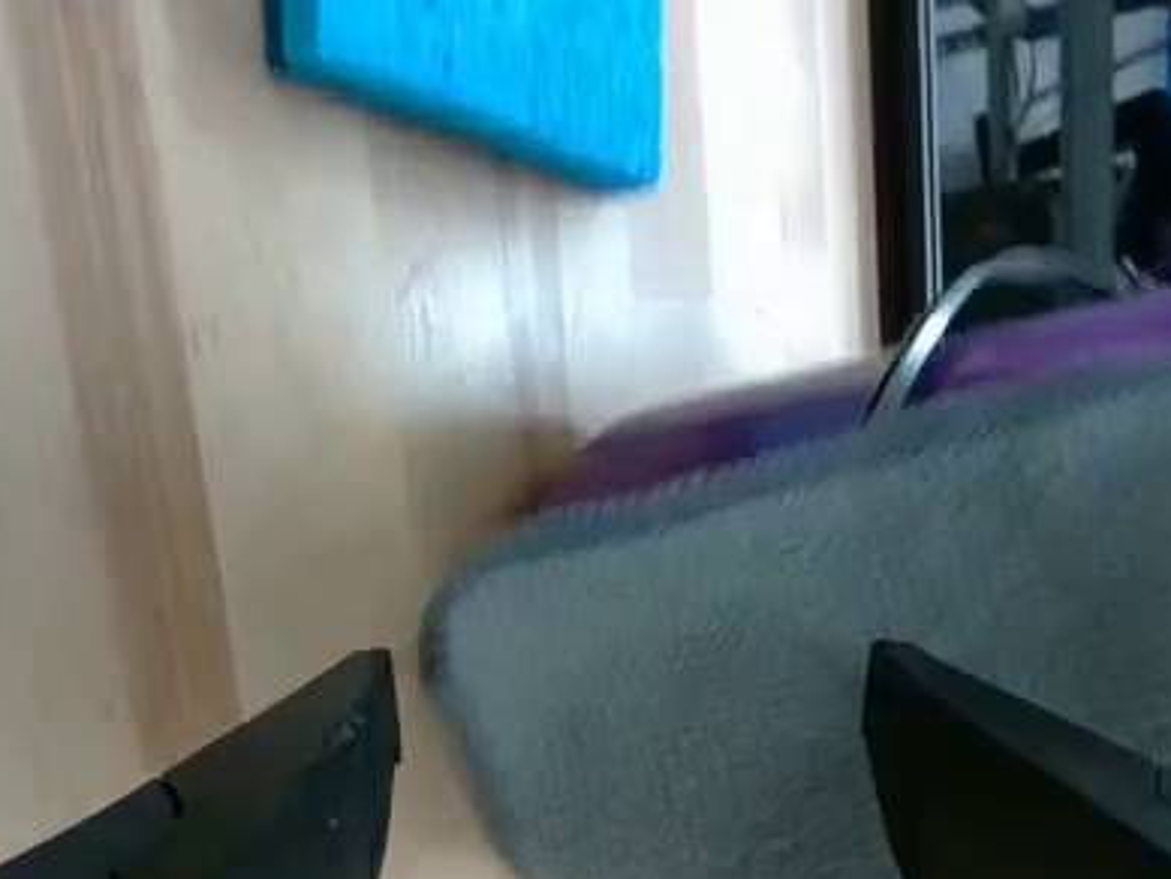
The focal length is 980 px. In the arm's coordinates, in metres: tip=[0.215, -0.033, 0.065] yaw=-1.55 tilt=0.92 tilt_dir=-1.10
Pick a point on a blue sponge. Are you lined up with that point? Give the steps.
Blue sponge: at (519, 73)
Going straight down, the gripper lands at: (619, 701)
Error right in the image ≈ 0.053 m, ignoring height (the point only appears left of the landing spot because of the viewpoint)
Error up in the image ≈ 0.110 m
Image right, in the arm's axes = (cos(yaw), sin(yaw)) = (cos(-1.55), sin(-1.55)) = (0.021, -1.000)
Image up, in the arm's axes = (-sin(yaw), cos(yaw)) = (1.000, 0.021)
Move = error right × image right + error up × image up = 0.053 × (0.021, -1.000) + 0.110 × (1.000, 0.021) = (0.111, -0.051) m
New position = tip + move = (0.215, -0.033) + (0.111, -0.051) = (0.326, -0.084) m
Distance to move = √(0.111² + (-0.051)²) = 0.122 m
Lined up (within 0.02 m)? 0.122 ≥ 0.02, so no
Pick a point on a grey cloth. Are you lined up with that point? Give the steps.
Grey cloth: at (1100, 531)
Going straight down, the gripper lands at: (619, 701)
Error right in the image ≈ 0.024 m
Error up in the image ≈ 0.019 m
Image right, in the arm's axes = (cos(yaw), sin(yaw)) = (cos(-1.55), sin(-1.55)) = (0.021, -1.000)
Image up, in the arm's axes = (-sin(yaw), cos(yaw)) = (1.000, 0.021)
Move = error right × image right + error up × image up = 0.024 × (0.021, -1.000) + 0.019 × (1.000, 0.021) = (0.020, -0.024) m
New position = tip + move = (0.215, -0.033) + (0.020, -0.024) = (0.235, -0.057) m
Distance to move = √(0.020² + (-0.024)²) = 0.031 m
Lined up (within 0.02 m)? 0.031 ≥ 0.02, so no
